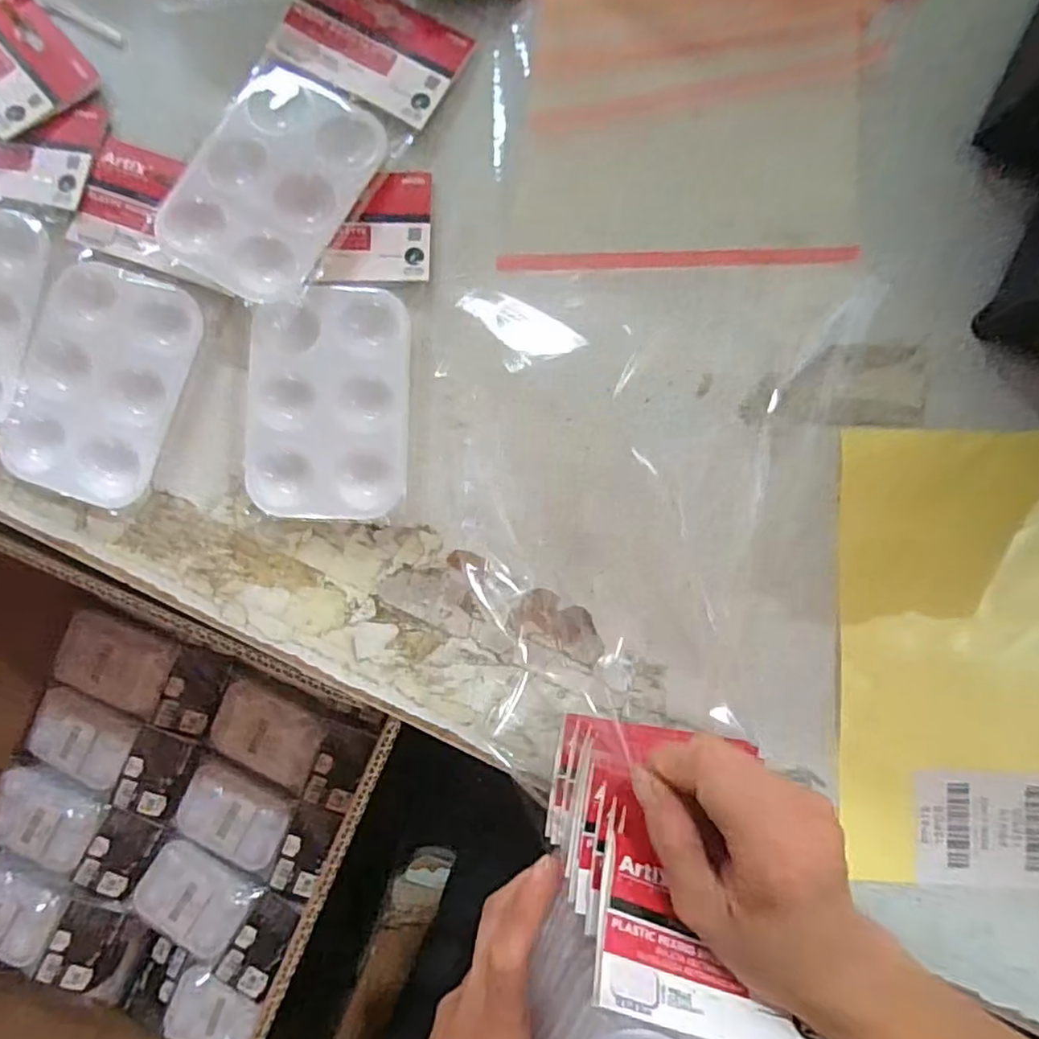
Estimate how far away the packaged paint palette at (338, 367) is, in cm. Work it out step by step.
Opposite edges: (381, 175), (340, 519)
True size ≈ 18.5 cm
Size in the image = √((381 − 340)² + (519 − 175)²) = 346 px
Focal length ≈ 640 px
Depth = focal length × true size ÷ size in the image = 640 × 18.5 ÷ 346 = 34.2 cm
